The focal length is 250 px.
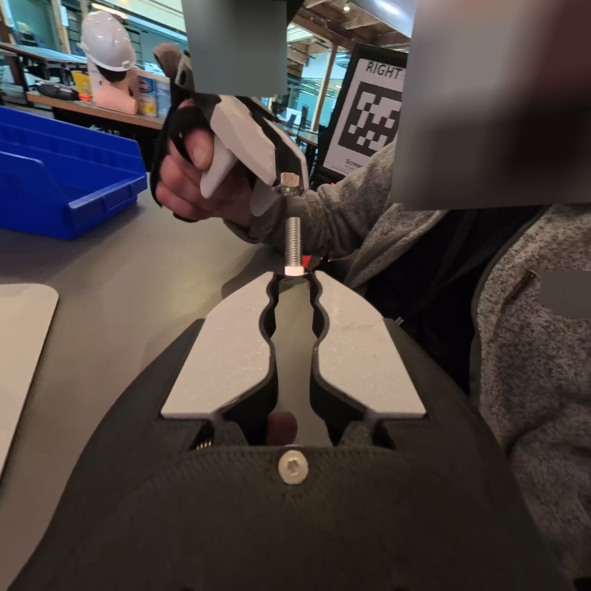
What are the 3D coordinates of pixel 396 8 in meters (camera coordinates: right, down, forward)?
(1.508, -4.264, 3.687)

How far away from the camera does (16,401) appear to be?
174 mm

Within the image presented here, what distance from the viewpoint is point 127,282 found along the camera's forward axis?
30.0 cm

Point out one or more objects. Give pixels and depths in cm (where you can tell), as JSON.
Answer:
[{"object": "grey bench", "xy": [105, 287], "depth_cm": 28.5}, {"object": "blue bin", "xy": [64, 191]}, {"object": "silver nut", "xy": [288, 185], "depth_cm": 14.1}, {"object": "silver bolt", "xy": [293, 238], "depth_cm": 13.7}]

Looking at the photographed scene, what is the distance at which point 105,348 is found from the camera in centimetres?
22.6

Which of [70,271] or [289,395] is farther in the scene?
[70,271]

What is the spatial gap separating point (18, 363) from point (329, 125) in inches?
32.66

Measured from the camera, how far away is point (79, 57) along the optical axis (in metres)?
4.205

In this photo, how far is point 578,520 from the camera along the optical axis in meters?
0.237

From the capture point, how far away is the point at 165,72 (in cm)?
41.9

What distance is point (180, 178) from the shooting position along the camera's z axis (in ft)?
0.654

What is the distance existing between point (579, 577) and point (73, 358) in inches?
20.88

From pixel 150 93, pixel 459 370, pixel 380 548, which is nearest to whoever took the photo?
pixel 380 548

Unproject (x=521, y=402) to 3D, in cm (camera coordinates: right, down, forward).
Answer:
(20.8, 9.8, 22.8)

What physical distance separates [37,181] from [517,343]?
52.2 centimetres

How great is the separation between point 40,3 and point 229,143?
7769 millimetres

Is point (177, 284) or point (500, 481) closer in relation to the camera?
point (500, 481)

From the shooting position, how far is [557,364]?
0.675 ft
